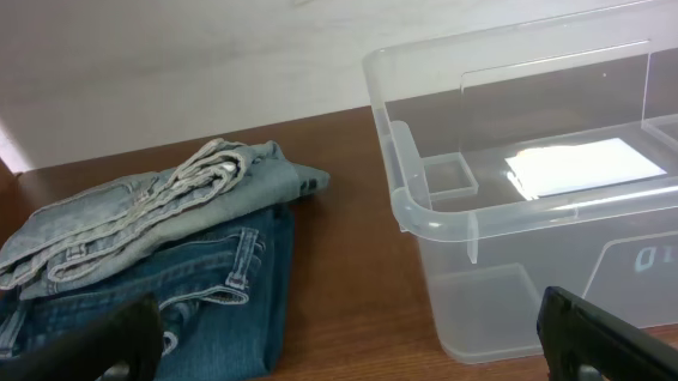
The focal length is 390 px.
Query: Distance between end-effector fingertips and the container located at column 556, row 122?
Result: 16.7 inches
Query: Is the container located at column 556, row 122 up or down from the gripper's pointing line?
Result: down
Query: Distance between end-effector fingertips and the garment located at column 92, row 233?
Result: 12.1 inches
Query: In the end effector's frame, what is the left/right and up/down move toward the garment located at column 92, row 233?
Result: 8.4 inches to the left and 4.4 inches down
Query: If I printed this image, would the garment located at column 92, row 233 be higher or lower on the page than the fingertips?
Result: higher
